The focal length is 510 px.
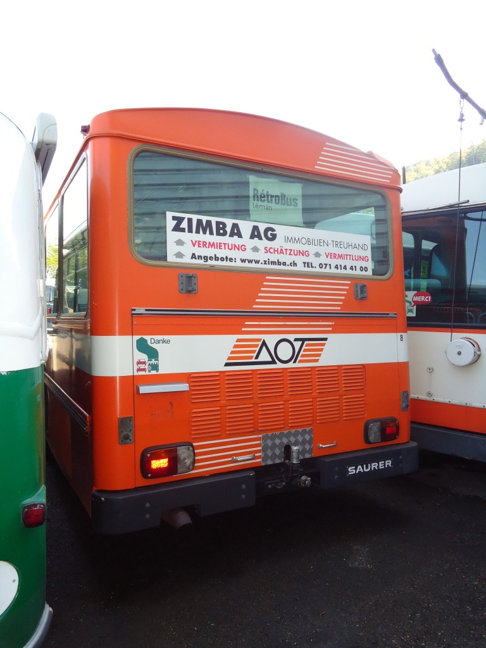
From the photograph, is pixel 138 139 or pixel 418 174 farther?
pixel 418 174

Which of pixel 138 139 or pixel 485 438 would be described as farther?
pixel 485 438

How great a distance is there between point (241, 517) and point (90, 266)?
8.38 feet

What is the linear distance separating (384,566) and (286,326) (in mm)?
1798

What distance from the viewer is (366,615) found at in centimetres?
297

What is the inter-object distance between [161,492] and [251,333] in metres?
1.19

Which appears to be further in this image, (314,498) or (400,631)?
(314,498)

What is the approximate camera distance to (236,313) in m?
3.47

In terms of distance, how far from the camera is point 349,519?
4.34 meters

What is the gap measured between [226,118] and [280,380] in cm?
187

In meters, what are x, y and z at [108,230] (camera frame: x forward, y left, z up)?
(3.12, 0.82, 0.57)

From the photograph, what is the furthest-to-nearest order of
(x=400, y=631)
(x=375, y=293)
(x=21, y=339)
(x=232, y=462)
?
1. (x=375, y=293)
2. (x=232, y=462)
3. (x=400, y=631)
4. (x=21, y=339)

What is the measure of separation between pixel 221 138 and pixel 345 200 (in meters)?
1.13

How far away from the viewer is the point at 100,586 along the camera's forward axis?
10.9ft

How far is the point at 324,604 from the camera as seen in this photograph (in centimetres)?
309

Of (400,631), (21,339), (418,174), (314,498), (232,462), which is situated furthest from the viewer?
(418,174)

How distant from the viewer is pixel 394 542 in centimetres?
392

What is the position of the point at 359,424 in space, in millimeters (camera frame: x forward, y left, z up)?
(3945, -901, -774)

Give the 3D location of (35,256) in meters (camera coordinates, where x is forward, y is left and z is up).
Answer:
(2.36, 0.96, 0.31)

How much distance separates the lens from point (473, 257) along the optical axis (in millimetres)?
4719

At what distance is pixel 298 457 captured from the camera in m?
3.63

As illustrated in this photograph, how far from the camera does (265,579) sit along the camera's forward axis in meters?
3.39

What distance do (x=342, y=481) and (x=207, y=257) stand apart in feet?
6.25
